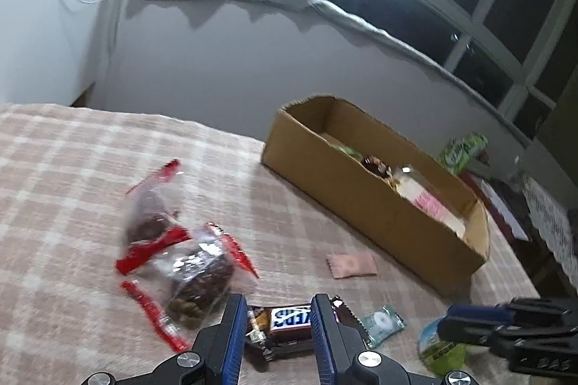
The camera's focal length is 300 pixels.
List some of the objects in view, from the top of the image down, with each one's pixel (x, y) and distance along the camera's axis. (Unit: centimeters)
1. brown cardboard box: [295, 149]; 28.3 cm
2. clear red snack bag: [151, 207]; 17.2 cm
3. pink candy packet: [341, 266]; 24.7 cm
4. clear red snack bag: [190, 278]; 16.6 cm
5. brown chocolate bar: [273, 333]; 16.3 cm

